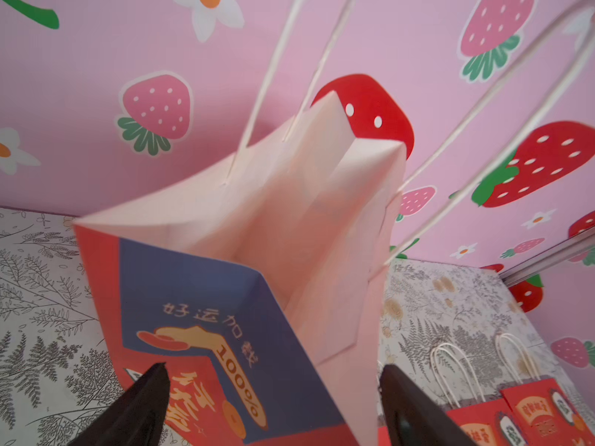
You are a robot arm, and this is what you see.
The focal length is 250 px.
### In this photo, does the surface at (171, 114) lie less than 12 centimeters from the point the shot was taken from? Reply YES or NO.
NO

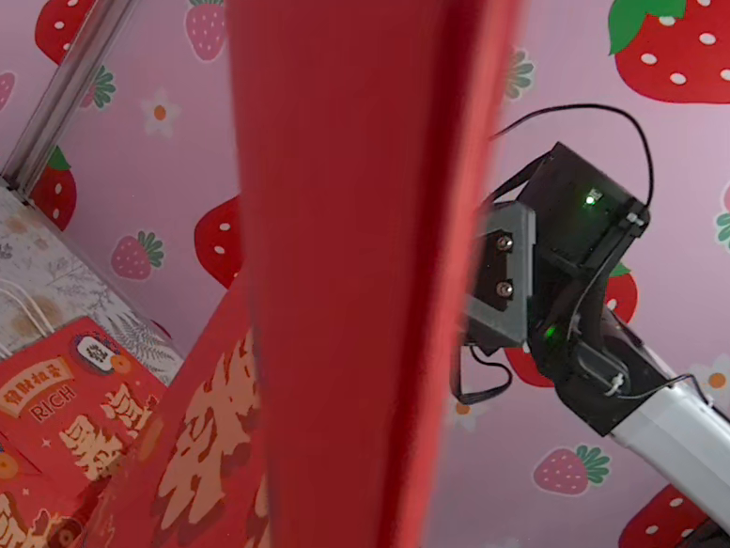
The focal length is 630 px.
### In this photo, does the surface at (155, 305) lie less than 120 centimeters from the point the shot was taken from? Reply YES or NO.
YES

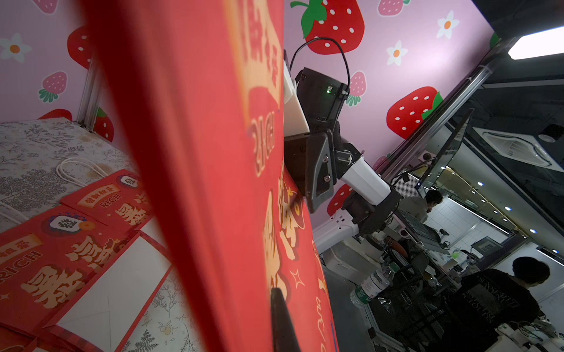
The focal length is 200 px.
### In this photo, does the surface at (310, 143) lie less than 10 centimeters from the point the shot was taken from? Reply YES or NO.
NO

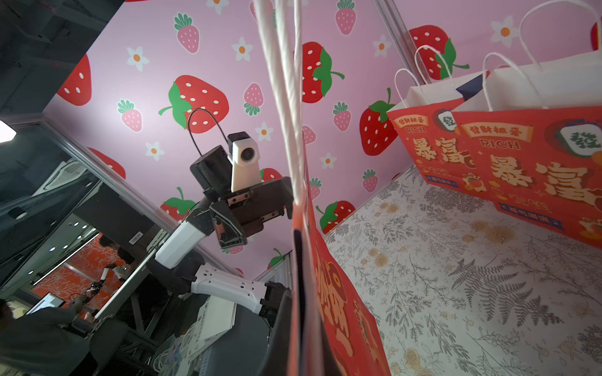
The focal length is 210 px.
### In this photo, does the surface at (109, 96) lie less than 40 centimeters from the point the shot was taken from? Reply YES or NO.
NO

